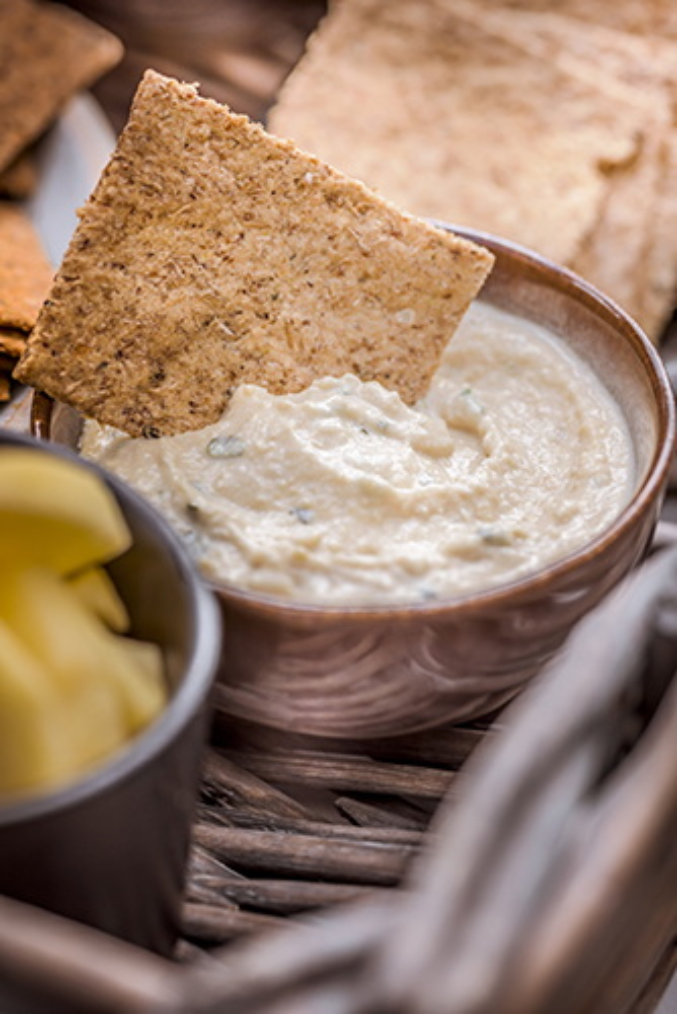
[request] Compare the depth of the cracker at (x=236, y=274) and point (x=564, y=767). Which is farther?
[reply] The cracker at (x=236, y=274)
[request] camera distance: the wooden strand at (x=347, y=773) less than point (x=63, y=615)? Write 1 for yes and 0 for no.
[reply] 0
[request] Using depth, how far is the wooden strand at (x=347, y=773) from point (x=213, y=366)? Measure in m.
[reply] 0.07m
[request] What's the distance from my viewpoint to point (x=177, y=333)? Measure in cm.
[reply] 27cm
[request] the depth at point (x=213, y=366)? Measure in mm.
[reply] 276mm
